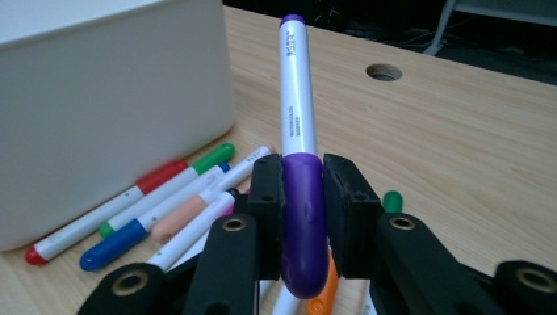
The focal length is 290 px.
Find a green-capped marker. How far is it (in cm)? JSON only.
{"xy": [220, 155], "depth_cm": 27.4}
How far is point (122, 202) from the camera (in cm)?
23.7
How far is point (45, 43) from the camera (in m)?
0.156
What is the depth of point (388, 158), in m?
0.285
